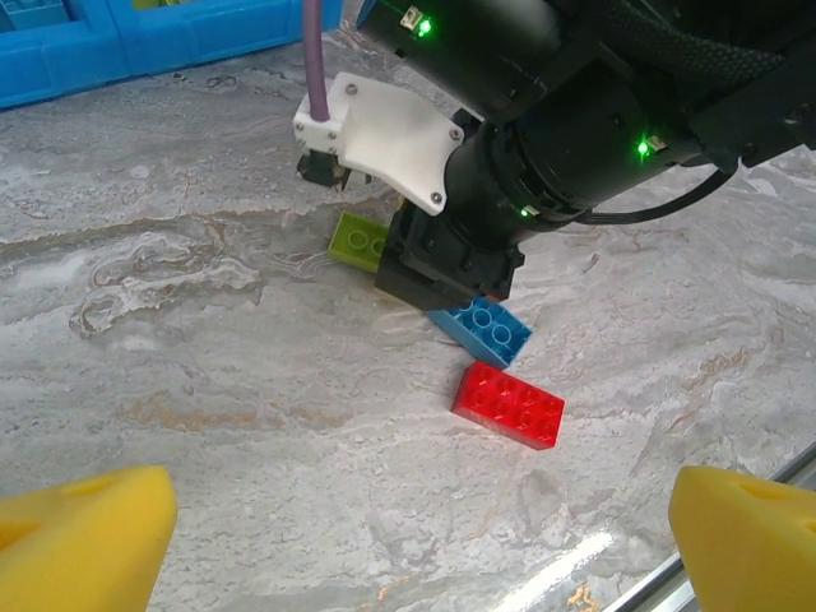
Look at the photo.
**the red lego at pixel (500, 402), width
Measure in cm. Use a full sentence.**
The red lego at pixel (500, 402) is roughly 3.5 centimeters across.

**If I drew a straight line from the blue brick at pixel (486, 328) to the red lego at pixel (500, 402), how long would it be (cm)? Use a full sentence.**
In the real scene, the blue brick at pixel (486, 328) and the red lego at pixel (500, 402) are separated by 4.7 centimeters, point to point.

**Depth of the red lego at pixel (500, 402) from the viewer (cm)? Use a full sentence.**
The depth of the red lego at pixel (500, 402) is 30.2 centimeters.

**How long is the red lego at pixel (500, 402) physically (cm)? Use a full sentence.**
In the real world, the longest dimension of the red lego at pixel (500, 402) is about 6.4 centimeters.

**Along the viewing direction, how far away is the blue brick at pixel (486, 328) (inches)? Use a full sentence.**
From the lens, the blue brick at pixel (486, 328) is about 12.6 inches away.

